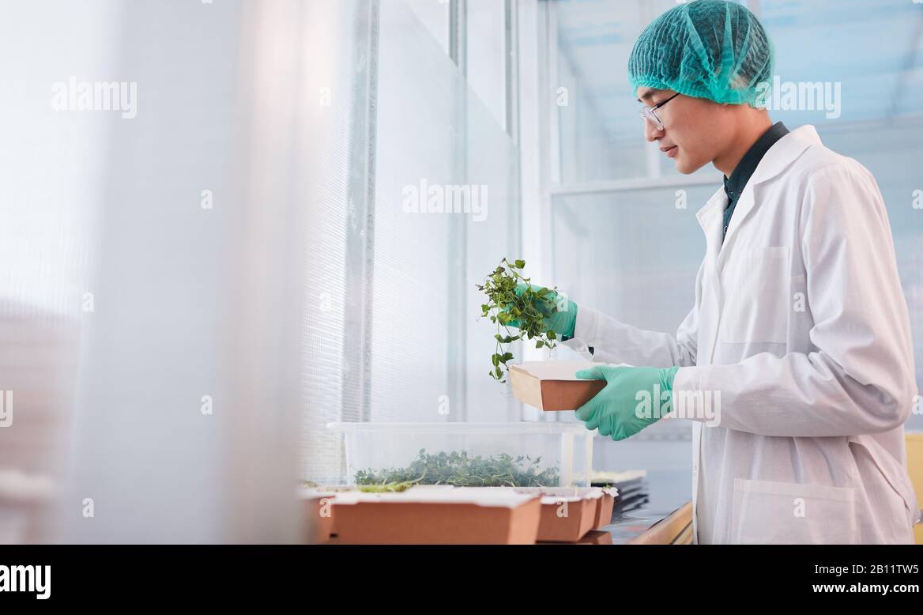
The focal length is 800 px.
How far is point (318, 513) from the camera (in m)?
0.994
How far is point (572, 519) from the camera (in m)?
1.068
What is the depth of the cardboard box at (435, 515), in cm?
95.6
